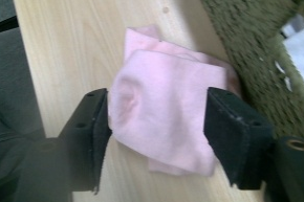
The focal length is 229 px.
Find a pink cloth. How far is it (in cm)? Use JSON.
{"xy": [162, 108], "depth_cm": 17.2}
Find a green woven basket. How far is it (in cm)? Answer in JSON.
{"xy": [241, 20], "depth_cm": 14.6}
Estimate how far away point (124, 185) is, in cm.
19.7
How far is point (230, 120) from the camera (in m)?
0.079
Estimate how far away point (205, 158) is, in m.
0.174
